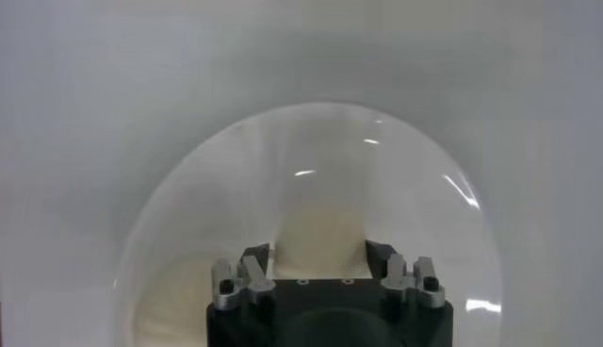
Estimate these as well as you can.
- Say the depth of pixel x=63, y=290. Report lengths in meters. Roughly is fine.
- 0.22 m
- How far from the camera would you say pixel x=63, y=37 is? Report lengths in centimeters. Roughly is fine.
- 22 cm
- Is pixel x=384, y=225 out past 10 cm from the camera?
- Yes
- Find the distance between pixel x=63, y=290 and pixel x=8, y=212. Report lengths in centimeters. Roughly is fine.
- 7 cm
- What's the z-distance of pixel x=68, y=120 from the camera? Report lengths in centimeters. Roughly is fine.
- 22 cm
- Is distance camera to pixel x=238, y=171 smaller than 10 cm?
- No
